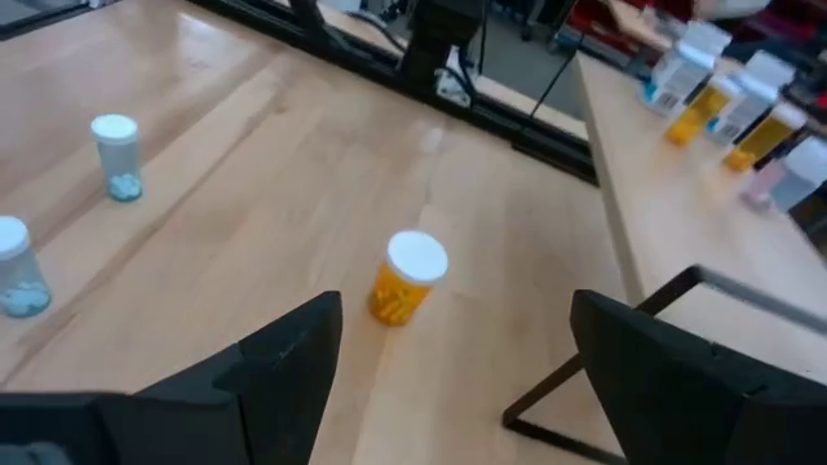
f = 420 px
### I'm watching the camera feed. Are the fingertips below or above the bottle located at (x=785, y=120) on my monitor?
Below

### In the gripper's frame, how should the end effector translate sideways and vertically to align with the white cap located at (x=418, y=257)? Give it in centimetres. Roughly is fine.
1 centimetre left, 6 centimetres down

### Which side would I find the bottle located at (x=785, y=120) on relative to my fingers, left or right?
Right

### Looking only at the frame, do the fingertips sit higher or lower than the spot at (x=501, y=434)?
Higher

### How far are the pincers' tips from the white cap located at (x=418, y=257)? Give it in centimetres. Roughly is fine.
18 centimetres

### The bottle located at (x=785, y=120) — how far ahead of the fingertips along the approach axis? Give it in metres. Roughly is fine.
0.29 metres

